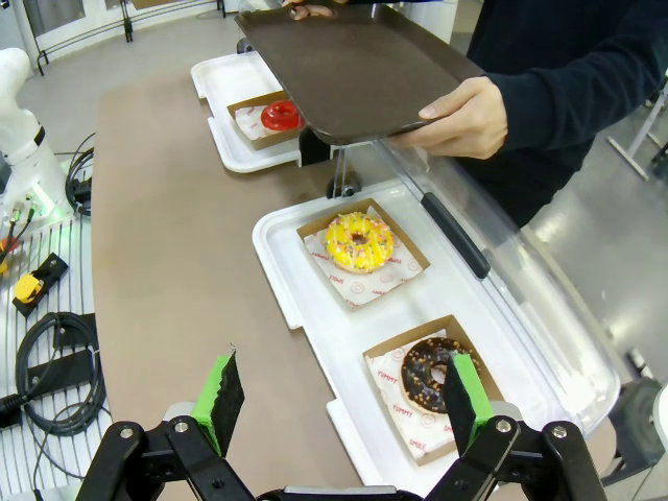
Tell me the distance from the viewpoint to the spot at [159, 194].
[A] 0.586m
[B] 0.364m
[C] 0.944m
[A] 0.586m
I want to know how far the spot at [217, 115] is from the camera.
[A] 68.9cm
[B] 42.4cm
[A] 68.9cm
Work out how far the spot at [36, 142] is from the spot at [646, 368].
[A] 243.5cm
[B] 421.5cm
[A] 243.5cm
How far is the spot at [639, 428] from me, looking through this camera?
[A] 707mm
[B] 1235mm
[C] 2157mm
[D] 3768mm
[A] 707mm
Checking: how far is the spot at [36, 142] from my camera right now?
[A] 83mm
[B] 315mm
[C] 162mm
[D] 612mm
[D] 612mm
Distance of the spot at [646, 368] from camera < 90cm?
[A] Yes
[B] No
[B] No
